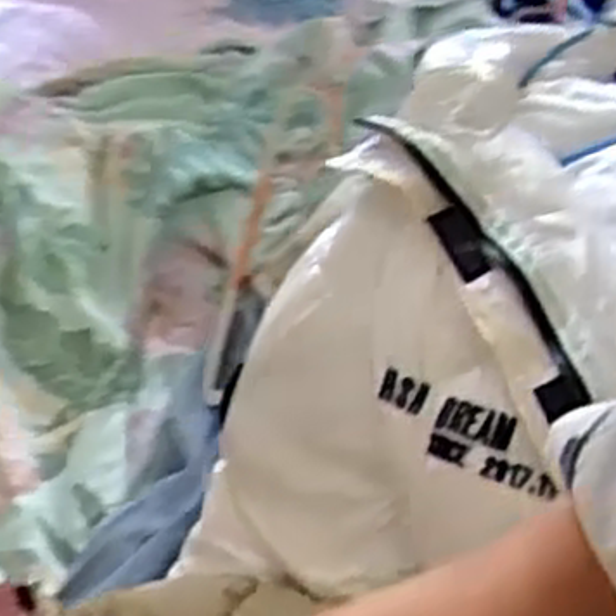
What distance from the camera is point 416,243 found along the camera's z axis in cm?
83.4

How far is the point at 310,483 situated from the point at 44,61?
86.0cm

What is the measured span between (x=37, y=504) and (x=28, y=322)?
20.7cm

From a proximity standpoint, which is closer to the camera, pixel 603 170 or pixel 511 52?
pixel 603 170

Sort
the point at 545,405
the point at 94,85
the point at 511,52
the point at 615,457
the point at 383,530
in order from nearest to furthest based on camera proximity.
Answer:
the point at 615,457
the point at 545,405
the point at 383,530
the point at 511,52
the point at 94,85

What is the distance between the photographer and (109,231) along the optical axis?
1.31m

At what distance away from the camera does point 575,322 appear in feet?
2.49

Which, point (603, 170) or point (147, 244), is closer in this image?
point (603, 170)

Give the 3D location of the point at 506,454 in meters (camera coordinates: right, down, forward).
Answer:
(0.108, 0.080, 0.750)

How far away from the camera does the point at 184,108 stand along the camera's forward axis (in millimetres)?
1436

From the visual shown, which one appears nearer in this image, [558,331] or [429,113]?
[558,331]

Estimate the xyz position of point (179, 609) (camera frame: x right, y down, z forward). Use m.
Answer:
(-0.085, 0.198, 0.891)

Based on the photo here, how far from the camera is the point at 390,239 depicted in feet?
2.76

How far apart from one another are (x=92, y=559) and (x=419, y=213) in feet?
1.28

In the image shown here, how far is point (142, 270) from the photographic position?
1265mm

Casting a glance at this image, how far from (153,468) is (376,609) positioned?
0.77m

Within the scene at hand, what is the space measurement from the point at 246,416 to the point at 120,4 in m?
0.82

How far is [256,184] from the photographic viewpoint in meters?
1.30

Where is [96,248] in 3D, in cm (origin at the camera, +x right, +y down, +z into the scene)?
(-20.8, -5.9, 130.7)

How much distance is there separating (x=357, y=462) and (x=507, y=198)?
18.6 centimetres

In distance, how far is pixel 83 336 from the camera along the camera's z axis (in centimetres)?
122.7

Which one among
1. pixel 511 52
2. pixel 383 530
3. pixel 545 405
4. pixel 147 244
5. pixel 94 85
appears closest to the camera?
pixel 545 405

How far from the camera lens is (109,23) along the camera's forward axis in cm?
152.3
